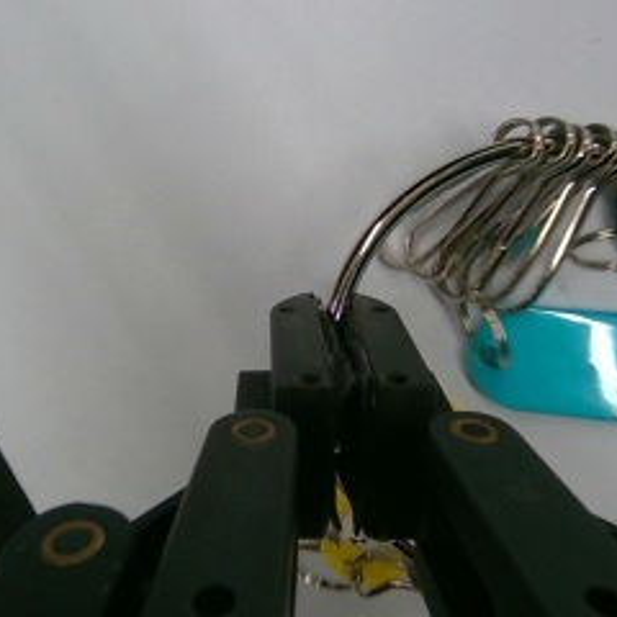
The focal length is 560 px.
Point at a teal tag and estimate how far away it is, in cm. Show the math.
Position in the image: (597, 366)
Edges: (593, 418), (604, 313)
Size in the image = sqrt((604 - 593)^2 + (418 - 313)^2) = 106 px
Real size: about 2.2 cm
Depth = focal length * real size / size in the image = 560 * 2.2 / 106 = 11.6 cm
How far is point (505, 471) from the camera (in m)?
0.062
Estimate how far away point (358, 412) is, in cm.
8.2
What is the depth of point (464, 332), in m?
0.120
